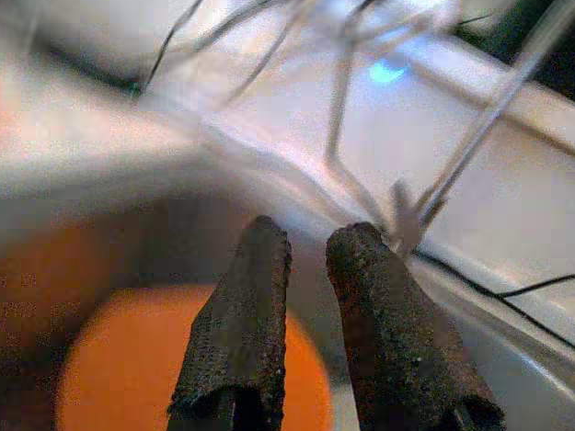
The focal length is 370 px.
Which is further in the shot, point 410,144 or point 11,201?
point 410,144

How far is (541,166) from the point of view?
420mm

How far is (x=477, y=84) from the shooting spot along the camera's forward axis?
400 mm

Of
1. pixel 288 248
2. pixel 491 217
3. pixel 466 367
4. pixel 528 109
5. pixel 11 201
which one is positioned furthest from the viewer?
pixel 491 217

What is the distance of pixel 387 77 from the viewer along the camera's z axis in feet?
1.419

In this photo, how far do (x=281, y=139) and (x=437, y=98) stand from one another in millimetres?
198

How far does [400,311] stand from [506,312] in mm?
453

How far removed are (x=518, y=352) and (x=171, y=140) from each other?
43.8cm

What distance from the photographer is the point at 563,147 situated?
404 millimetres

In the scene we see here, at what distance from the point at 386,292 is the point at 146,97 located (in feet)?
1.629

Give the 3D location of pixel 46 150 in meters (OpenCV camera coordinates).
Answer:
(-0.184, -0.050, 0.274)

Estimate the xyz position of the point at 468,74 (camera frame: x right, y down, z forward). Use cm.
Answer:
(20.0, -15.5, 40.1)

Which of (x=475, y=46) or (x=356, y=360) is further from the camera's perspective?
(x=475, y=46)

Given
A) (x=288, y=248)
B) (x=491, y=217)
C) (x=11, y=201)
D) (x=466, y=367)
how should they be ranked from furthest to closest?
(x=491, y=217), (x=11, y=201), (x=288, y=248), (x=466, y=367)

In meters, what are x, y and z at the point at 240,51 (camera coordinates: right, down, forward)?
(-0.060, -0.207, 0.454)

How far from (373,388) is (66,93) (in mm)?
458

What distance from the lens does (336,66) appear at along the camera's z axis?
1.439ft

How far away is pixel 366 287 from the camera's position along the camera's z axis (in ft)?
0.242

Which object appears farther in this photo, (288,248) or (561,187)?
(561,187)

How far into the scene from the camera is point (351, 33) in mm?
416

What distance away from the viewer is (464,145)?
386 mm

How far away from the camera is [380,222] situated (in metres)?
0.457

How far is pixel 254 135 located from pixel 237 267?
1.411 feet
